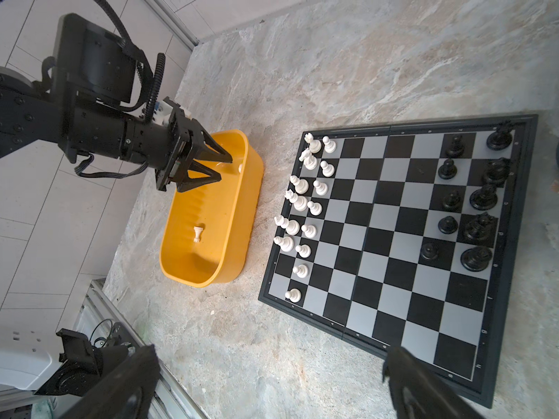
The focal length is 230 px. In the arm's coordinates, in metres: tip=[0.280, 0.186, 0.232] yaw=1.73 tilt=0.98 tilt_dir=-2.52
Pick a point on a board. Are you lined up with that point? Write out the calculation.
Board: pixel (382, 271)
Spot straight below the gripper: (370, 336)
Error right in the image ≈ 0.021 m
Error up in the image ≈ 0.061 m
Image right, in the arm's axes = (cos(yaw), sin(yaw)) = (cos(1.73), sin(1.73)) = (-0.159, 0.987)
Image up, in the arm's axes = (-sin(yaw), cos(yaw)) = (-0.987, -0.159)
Move = error right × image right + error up × image up = 0.021 × (-0.159, 0.987) + 0.061 × (-0.987, -0.159) = (-0.064, 0.011) m
Goal = tip + move = (0.280, 0.186) + (-0.064, 0.011) = (0.216, 0.197) m
Distance to move = √((-0.064)² + 0.011²) = 0.065 m
Lined up (within 0.02 m)? 0.065 ≥ 0.02, so no
